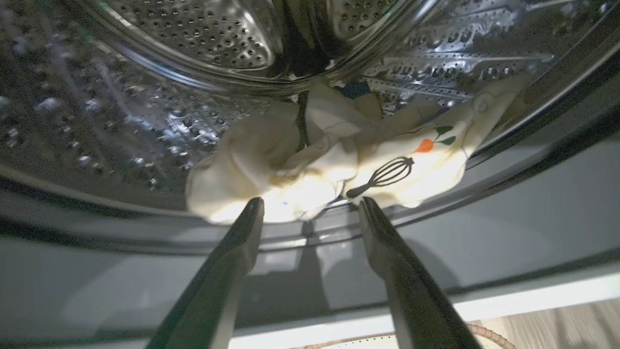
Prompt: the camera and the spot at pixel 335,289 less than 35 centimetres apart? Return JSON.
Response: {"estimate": true}

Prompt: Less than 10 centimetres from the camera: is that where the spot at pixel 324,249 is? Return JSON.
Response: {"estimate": false}

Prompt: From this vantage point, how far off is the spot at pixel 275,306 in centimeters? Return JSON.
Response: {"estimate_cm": 18.3}

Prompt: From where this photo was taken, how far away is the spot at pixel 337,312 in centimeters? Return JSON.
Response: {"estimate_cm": 17.5}

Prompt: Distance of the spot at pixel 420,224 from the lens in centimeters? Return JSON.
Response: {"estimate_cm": 16.5}

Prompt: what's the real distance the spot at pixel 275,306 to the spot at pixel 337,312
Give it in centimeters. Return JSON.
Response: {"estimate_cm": 4.6}

